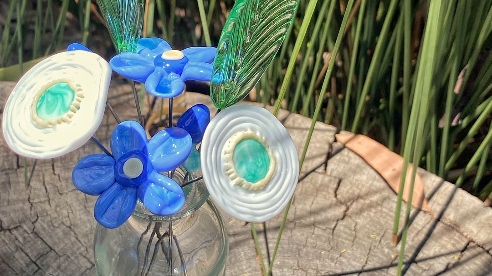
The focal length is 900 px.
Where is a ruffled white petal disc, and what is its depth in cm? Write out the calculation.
Location: (225, 169)
Opposite edges: (234, 106), (263, 220)
Span in pixels = √((263 - 234)² + (220 - 106)²) = 118 px
Actual span ≈ 3.9 cm
Depth = focal length · actual span / span in pixels = 900 · 3.9 / 118 = 29.7 cm
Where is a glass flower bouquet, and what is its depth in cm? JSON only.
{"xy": [173, 160], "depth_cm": 29.8}
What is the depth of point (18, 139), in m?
0.293
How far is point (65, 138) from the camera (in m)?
0.286
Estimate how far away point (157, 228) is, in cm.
34.2
